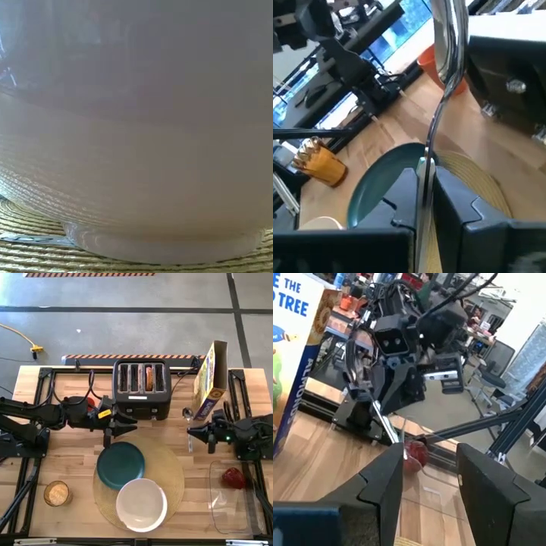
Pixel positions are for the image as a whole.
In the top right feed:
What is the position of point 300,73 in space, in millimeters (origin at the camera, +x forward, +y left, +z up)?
(3050, 1369, 797)

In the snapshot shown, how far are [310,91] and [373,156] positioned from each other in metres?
0.710

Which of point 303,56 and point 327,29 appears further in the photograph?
point 303,56

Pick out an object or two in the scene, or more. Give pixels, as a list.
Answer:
- small metal spoon (444,68)

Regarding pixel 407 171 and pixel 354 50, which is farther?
pixel 354 50

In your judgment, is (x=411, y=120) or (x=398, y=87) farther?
(x=398, y=87)

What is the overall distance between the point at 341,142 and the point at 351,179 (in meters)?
0.178

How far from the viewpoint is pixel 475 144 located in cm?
41.2

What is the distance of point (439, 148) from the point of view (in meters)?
0.463

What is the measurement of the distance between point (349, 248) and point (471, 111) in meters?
0.462

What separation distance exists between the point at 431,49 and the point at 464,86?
10.5 cm

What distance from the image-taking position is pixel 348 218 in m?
0.426

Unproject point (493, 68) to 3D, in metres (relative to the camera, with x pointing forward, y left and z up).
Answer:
(0.286, -0.096, 0.078)

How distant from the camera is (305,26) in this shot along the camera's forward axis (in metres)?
0.244

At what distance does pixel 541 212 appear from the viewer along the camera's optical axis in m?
0.281

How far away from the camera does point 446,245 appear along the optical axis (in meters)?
0.072

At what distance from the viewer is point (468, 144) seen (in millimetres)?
422

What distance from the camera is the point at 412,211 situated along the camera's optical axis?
67 mm
